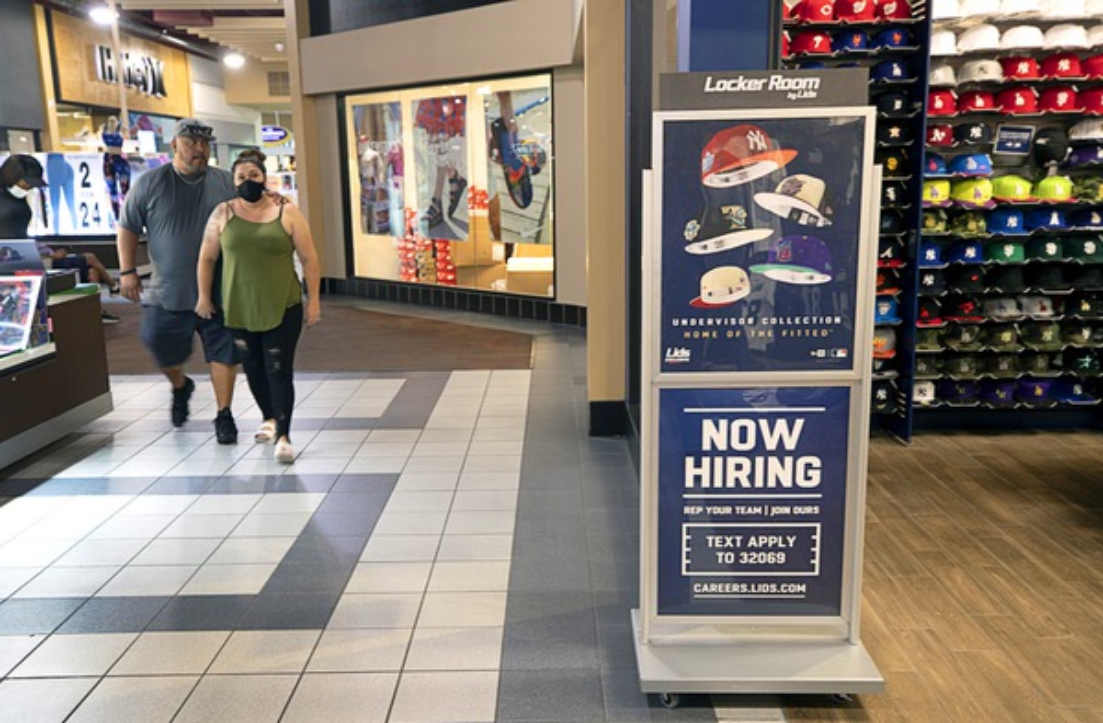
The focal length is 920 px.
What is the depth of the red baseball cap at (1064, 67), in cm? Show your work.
Edge pixels: (1041, 66), (1082, 64)
Physical size ≈ 22.1 cm
Apparent size = sqrt((1082 - 1041)^2 + (66 - 64)^2) = 41 px
Distance from the camera = focal length * physical size / apparent size = 920 * 22.1 / 41 = 495.9 cm
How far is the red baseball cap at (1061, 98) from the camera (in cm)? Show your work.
Edge pixels: (1038, 99), (1078, 99)
Physical size ≈ 21.1 cm
Apparent size = 1078 - 1038 = 40 px
Distance from the camera = focal length * physical size / apparent size = 920 * 21.1 / 40 = 485.3 cm
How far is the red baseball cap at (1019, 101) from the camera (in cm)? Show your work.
Edge pixels: (996, 100), (1038, 100)
Physical size ≈ 22.3 cm
Apparent size = 1038 - 996 = 42 px
Distance from the camera = focal length * physical size / apparent size = 920 * 22.3 / 42 = 488.5 cm
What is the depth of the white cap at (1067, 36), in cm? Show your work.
Edge pixels: (1044, 36), (1087, 36)
Physical size ≈ 23.0 cm
Apparent size = 1087 - 1044 = 43 px
Distance from the camera = focal length * physical size / apparent size = 920 * 23.0 / 43 = 492.1 cm
